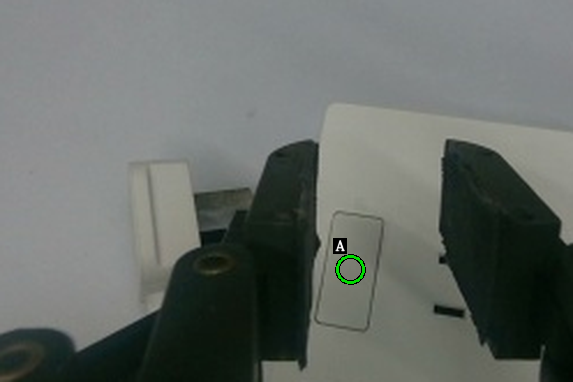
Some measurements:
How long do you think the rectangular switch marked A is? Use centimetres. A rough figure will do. Approximately 3cm.
